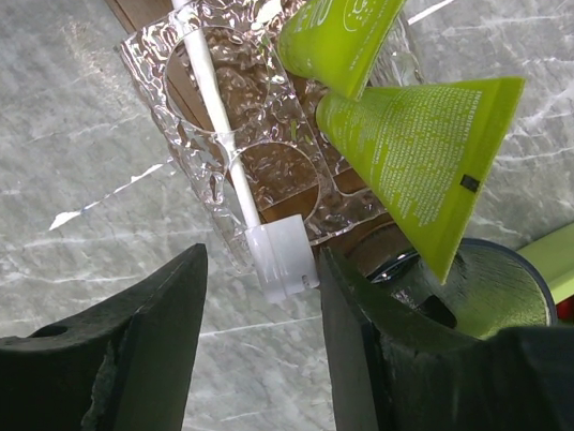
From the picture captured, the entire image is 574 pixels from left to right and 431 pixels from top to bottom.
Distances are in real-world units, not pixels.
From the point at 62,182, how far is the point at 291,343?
19.1 cm

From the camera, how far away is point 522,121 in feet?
0.887

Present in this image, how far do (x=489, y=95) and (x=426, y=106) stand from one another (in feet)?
0.072

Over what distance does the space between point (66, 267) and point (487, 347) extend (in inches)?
11.56

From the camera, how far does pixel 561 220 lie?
29.4 cm

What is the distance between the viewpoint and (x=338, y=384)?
10.6 centimetres

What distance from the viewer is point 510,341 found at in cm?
3.5

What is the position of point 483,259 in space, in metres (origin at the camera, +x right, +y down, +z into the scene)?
(0.075, 0.017, 0.162)

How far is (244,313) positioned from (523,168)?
0.695ft

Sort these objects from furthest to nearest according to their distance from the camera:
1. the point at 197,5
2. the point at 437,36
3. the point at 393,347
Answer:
1. the point at 437,36
2. the point at 197,5
3. the point at 393,347

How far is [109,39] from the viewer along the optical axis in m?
0.238

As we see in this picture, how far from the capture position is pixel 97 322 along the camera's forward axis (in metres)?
0.081

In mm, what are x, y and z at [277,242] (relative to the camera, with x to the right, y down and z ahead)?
(-3, 10, 153)

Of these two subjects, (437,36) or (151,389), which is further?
(437,36)

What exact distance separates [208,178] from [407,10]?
168 millimetres

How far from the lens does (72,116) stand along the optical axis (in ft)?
0.819

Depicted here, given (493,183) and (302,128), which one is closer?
(302,128)

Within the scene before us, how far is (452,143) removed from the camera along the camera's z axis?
101 mm

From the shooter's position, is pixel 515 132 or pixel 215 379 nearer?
pixel 515 132

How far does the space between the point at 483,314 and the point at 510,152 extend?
138mm

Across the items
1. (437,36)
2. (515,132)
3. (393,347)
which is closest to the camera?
(393,347)

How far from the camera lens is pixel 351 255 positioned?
17.3 centimetres

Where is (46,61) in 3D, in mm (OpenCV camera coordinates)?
(-141, -90, 239)
